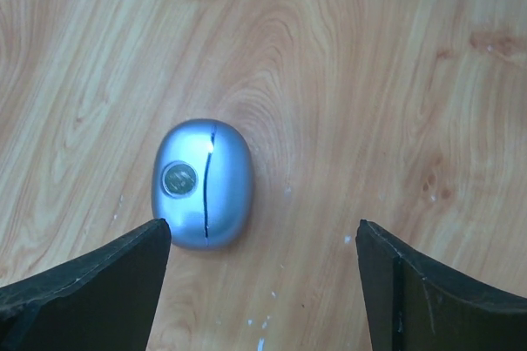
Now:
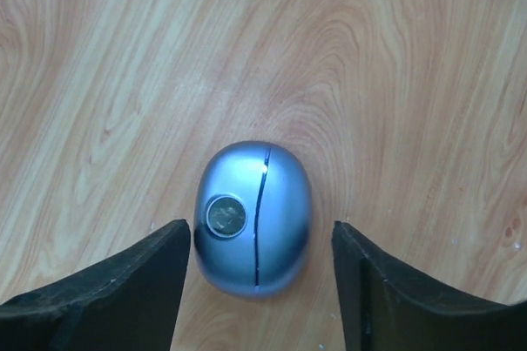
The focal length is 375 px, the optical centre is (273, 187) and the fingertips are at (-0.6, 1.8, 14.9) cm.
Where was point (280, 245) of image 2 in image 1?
[227, 202]
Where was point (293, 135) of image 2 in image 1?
[240, 115]
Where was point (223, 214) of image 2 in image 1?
[177, 178]
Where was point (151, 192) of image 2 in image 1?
[119, 169]
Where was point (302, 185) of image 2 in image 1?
[244, 153]
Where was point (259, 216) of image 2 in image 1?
[207, 178]
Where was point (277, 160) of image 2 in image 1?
[222, 133]
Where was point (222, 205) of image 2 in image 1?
[176, 171]
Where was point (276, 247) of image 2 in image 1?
[223, 204]
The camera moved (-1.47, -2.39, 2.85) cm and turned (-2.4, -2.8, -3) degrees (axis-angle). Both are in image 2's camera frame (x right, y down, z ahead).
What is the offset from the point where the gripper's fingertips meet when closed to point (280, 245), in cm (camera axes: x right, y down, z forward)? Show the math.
Match in image 1: (227, 202)
Lens distortion: small
Without the rotation = (227, 202) rotated by (2.4, 2.8, 3) degrees = (245, 184)
Disparity in y = 184 - 245 = -61 px
Pixels from centre = 184 - 187 = -3 px
Depth = (focal length * move down - pixels from centre * move ahead) / disparity = (375 * (-2.39) - (-3) * 2.85) / (-61) = (-896.25 - (-8.55)) / (-61) = -887.7 / (-61) = 14.6 cm
Right of the camera = (x - centre x) * depth / focal length = (280 - 273) * 14.6 / 375 = 0.3 cm
Down from the camera = (y - centre y) * depth / focal length = (245 - 187) * 14.6 / 375 = 2.3 cm
Offset = (right, down, depth) - fingertips = (0.3, 2.3, 14.6) - (-0.6, 1.8, 14.9) = (0.9, 0.5, -0.3) cm
Would closing now pinch that exact spot? yes
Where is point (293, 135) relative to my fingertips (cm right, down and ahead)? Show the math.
Match in image 1: (240, 115)
Lens distortion: small
Without the rotation = (240, 115) rotated by (2.4, 2.8, 3) degrees = (262, 98)
Disparity in y = 98 - 135 = -37 px
Pixels from centre = 98 - 187 = -89 px
Depth = (focal length * move down - pixels from centre * move ahead) / disparity = (375 * (-2.39) - (-89) * 2.85) / (-37) = (-896.25 - (-253.65)) / (-37) = -642.6 / (-37) = 17.4 cm
Right of the camera = (x - centre x) * depth / focal length = (293 - 273) * 17.4 / 375 = 0.9 cm
Down from the camera = (y - centre y) * depth / focal length = (135 - 187) * 17.4 / 375 = -2.4 cm
Offset = (right, down, depth) - fingertips = (0.9, -2.4, 17.4) - (-0.6, 1.8, 14.9) = (1.5, -4.2, 2.5) cm
Would closing now pinch that exact spot? no
